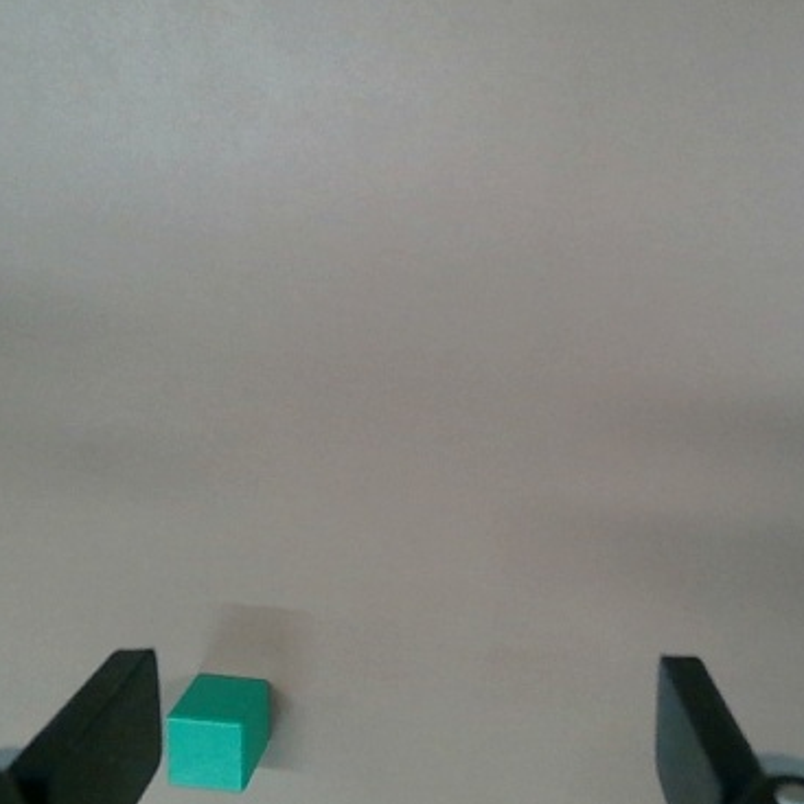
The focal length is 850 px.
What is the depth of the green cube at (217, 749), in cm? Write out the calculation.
Physical size ≈ 6.6 cm
Edge pixels: (217, 678), (217, 789)
Size in the image = 789 - 678 = 111 px
Distance = focal length × physical size / size in the image = 850 × 6.6 / 111 = 50.5 cm
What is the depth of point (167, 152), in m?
0.497
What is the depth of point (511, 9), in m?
0.467
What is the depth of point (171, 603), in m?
0.556
